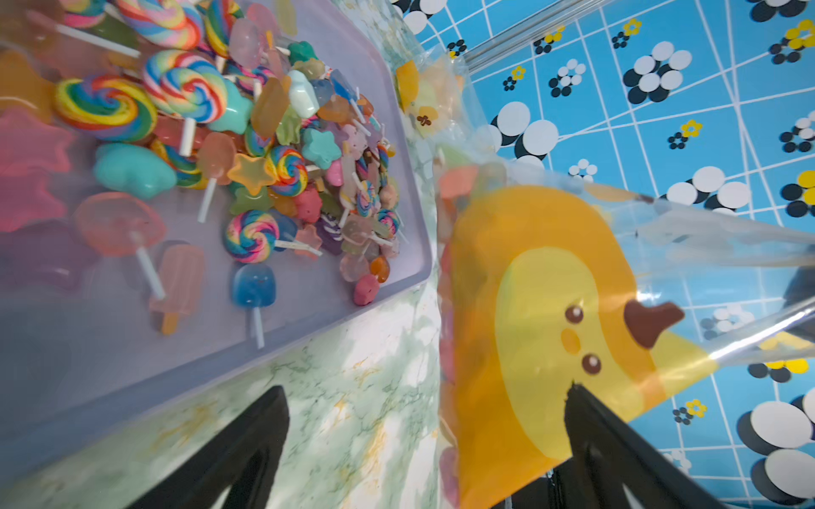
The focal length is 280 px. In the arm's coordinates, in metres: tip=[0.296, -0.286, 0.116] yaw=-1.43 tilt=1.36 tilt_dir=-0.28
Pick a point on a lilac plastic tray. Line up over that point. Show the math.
Lilac plastic tray: pixel (91, 368)
Spot straight below the gripper: (229, 419)
Offset right in the picture ≈ -0.055 m
Offset up in the picture ≈ 0.010 m
Picture right, in the arm's axes = (cos(yaw), sin(yaw)) = (cos(-1.43), sin(-1.43)) = (0.140, -0.990)
Picture up, in the arm's axes = (-sin(yaw), cos(yaw)) = (0.990, 0.140)
Move = offset right × picture right + offset up × picture up = -0.055 × (0.140, -0.990) + 0.010 × (0.990, 0.140) = (0.002, 0.056) m
New position = tip + move = (0.296, -0.286) + (0.002, 0.056) = (0.298, -0.230) m
Distance to move = √(0.002² + 0.056²) = 0.056 m
Lined up before the move (within 0.02 m)? 0.056 ≥ 0.02, so no
